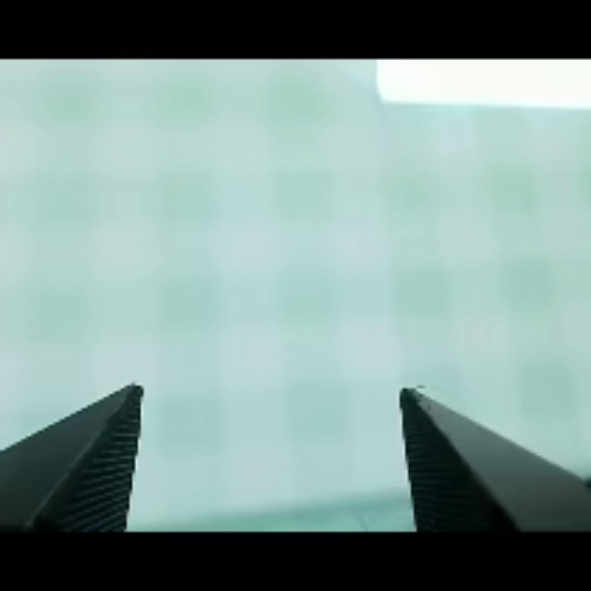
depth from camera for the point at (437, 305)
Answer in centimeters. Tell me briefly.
The range from the camera to the point at (437, 305) is 45.5 cm.

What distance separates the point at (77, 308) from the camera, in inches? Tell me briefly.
The point at (77, 308) appears at a camera distance of 16.1 in.

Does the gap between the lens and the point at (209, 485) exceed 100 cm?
no

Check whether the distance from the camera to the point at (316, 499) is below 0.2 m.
no

